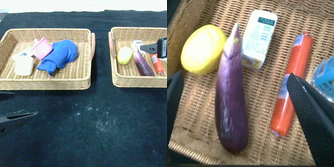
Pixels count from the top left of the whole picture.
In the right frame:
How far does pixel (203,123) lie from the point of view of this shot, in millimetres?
Roughly 233 mm
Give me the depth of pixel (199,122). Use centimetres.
Roughly 23.2 cm
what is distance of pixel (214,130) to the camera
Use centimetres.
Roughly 23.2 cm
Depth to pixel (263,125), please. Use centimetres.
Roughly 24.6 cm
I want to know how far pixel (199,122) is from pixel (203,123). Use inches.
Roughly 0.3 in
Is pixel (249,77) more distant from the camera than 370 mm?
No
